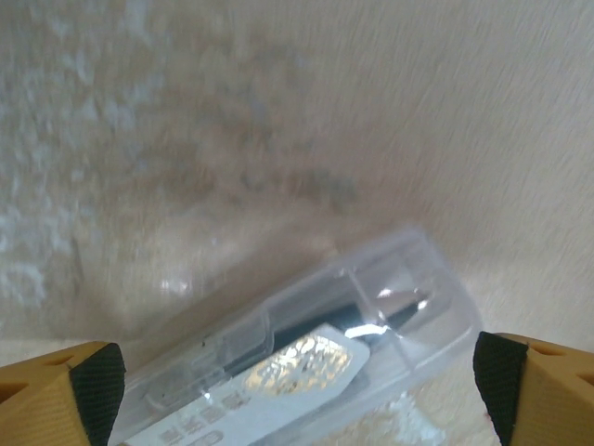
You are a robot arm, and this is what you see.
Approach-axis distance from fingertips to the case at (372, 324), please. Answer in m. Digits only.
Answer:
0.016
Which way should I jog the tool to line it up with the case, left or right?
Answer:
right
